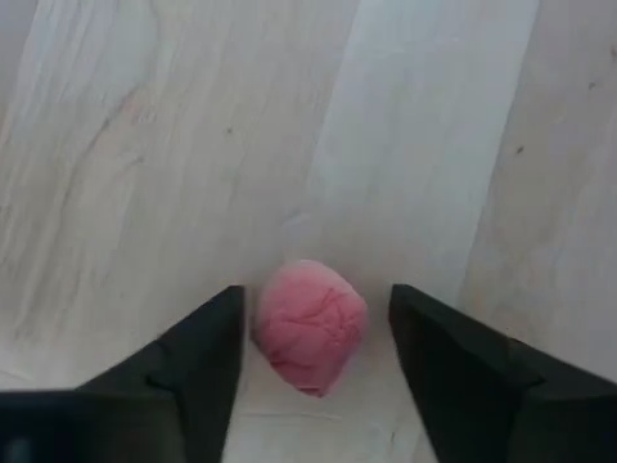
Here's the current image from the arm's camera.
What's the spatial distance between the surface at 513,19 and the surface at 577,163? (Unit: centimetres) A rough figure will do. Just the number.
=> 4
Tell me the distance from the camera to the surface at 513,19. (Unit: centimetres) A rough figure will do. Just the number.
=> 11
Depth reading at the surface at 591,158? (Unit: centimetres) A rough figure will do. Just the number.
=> 10
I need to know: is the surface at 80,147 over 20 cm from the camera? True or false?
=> false
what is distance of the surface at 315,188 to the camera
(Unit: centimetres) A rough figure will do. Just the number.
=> 11
